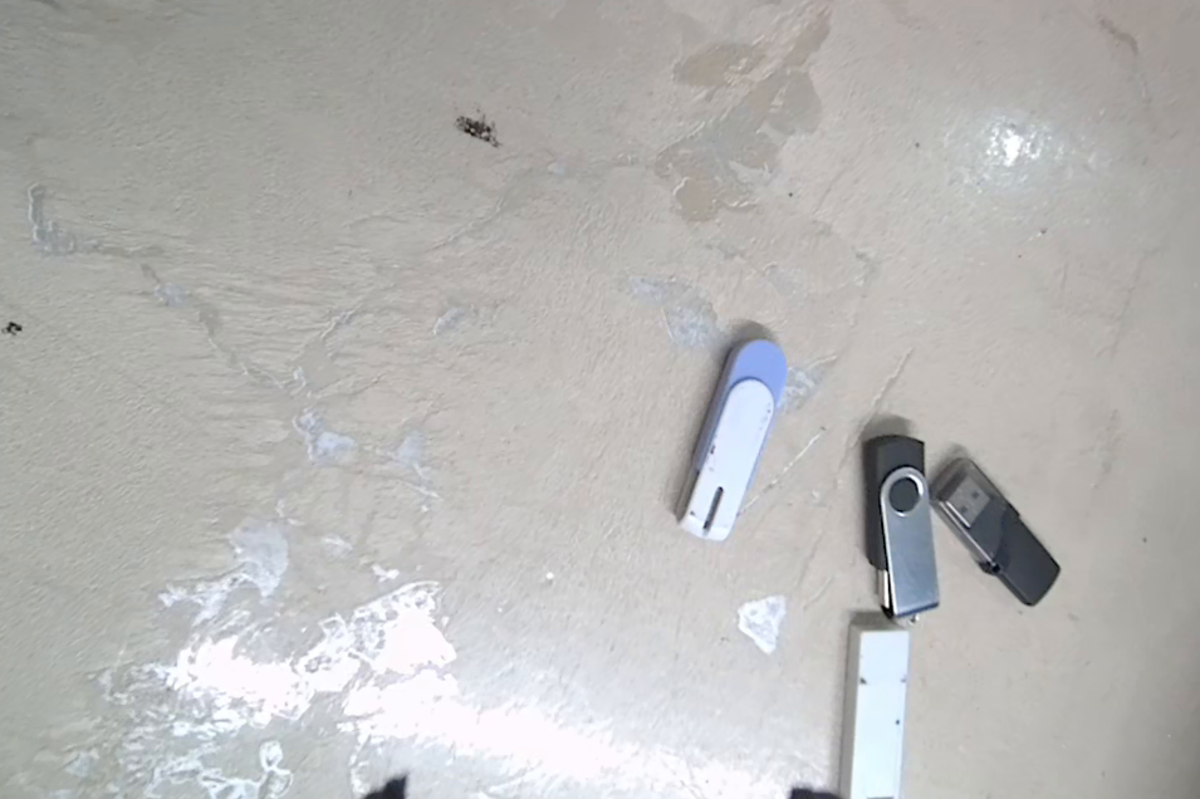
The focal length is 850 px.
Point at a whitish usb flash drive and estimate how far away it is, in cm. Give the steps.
Pixel: (752, 375)
Edge pixels: (699, 535), (767, 340)
Span in the image = √((767 - 699)² + (535 - 340)²) = 207 px
Real span ≈ 6.0 cm
Distance from the camera = focal length · real span / span in the image = 850 · 6.0 / 207 = 24.6 cm
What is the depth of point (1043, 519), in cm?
29.2
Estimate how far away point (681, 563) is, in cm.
26.4
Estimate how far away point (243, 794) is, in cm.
23.8
